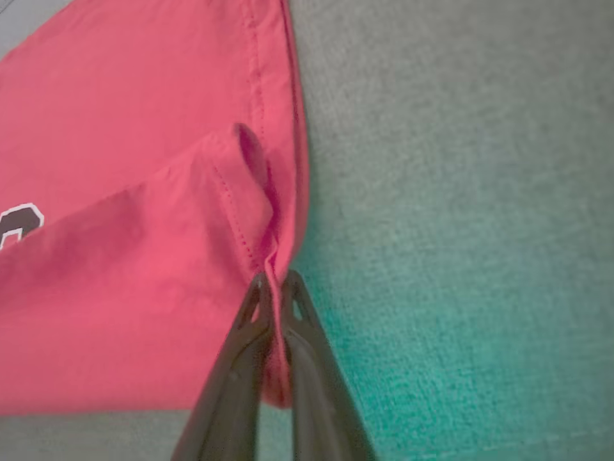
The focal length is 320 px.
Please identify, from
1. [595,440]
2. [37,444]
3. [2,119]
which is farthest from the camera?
[2,119]

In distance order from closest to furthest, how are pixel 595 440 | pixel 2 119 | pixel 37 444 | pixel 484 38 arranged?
pixel 595 440 → pixel 484 38 → pixel 37 444 → pixel 2 119

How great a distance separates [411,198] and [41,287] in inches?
6.68

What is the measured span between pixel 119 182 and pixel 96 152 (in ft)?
0.105

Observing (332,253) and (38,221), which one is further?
(38,221)

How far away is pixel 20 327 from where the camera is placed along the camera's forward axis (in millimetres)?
136

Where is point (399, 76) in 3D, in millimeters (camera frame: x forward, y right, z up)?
(118, 32, 53)

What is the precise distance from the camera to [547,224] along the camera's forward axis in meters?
0.096

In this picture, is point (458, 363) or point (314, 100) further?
point (314, 100)

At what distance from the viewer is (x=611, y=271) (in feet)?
0.293

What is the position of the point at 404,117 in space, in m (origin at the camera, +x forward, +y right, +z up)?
(0.114, 0.033, 0.038)

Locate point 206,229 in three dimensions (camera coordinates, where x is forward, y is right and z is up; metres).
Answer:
(0.114, -0.037, 0.000)

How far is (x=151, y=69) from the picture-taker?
0.165 meters

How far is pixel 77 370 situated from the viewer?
120 mm

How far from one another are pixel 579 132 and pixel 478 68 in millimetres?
35

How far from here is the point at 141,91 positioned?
0.163m

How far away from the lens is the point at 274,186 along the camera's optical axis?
0.116m

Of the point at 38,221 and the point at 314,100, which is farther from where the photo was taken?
the point at 38,221

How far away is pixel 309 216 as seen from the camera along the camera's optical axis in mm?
116

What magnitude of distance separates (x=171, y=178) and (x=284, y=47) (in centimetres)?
7.2

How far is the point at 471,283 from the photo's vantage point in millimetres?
98

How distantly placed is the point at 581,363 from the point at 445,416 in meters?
0.039
